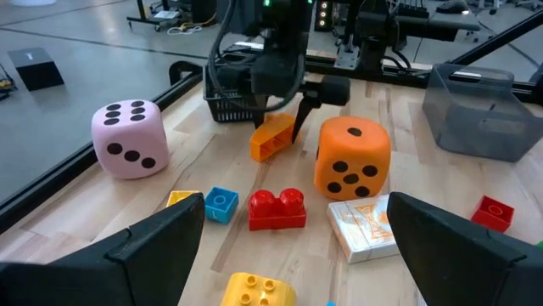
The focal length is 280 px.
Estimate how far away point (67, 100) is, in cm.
234.3
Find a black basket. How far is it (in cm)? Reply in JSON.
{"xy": [226, 113], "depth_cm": 46.8}
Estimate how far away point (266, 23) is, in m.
0.304
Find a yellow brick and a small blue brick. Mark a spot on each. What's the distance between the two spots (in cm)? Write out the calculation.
Yellow brick: at (253, 290), depth: about 23.2 cm
Small blue brick: at (221, 199), depth: about 31.5 cm
Offset in the image plane: about 7.7 cm
Depth offset = 31.5 - 23.2 = 8.3 cm
Straight-line distance = sqrt(offset in the image plane^2 + depth offset^2) = sqrt(7.7^2 + 8.3^2) = 11.3 cm
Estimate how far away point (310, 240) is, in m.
0.297
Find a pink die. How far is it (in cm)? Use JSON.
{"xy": [129, 135], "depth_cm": 32.4}
